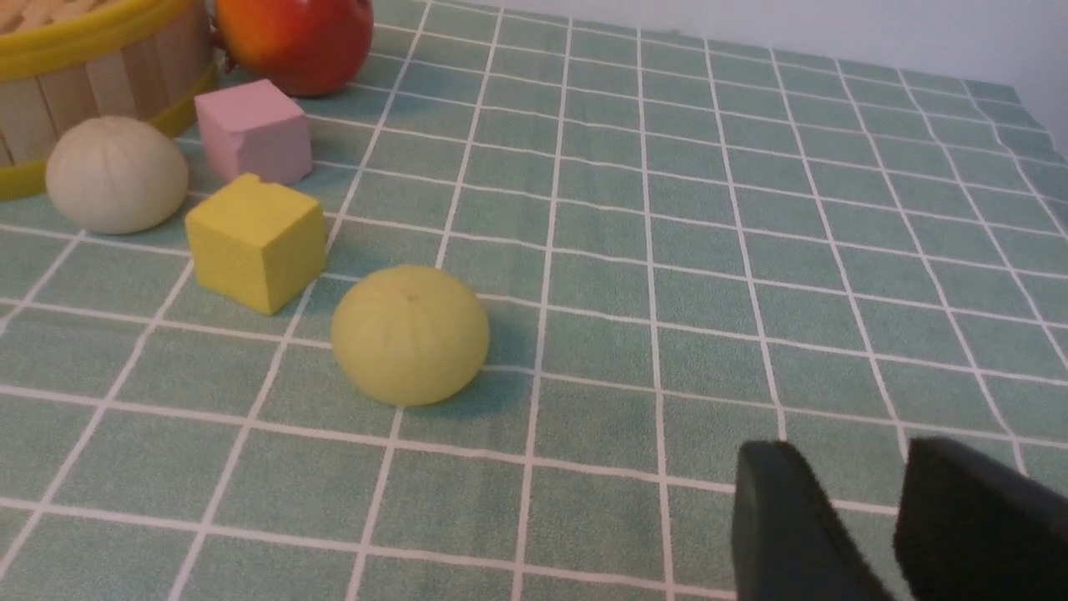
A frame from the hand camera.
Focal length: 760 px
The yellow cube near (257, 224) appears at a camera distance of 281 millimeters.
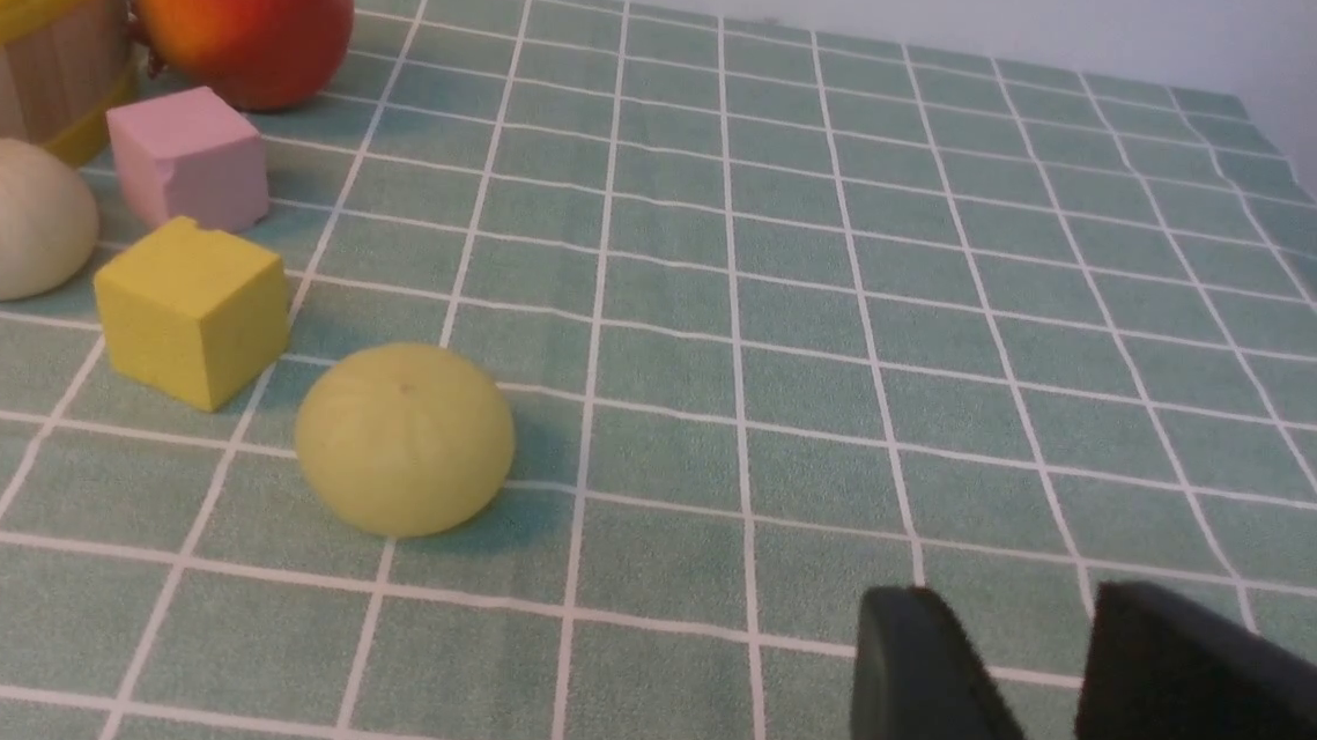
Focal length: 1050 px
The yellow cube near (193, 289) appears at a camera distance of 281 millimeters.
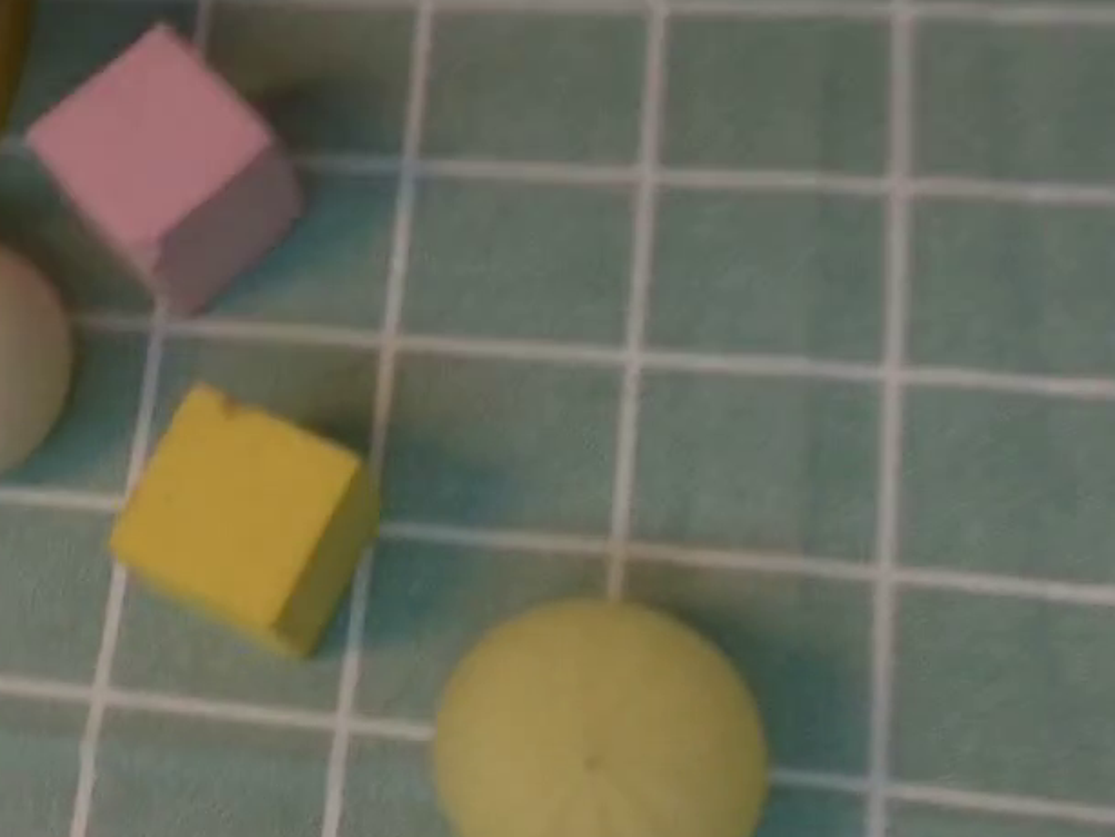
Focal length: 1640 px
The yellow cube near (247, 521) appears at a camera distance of 287 millimeters.
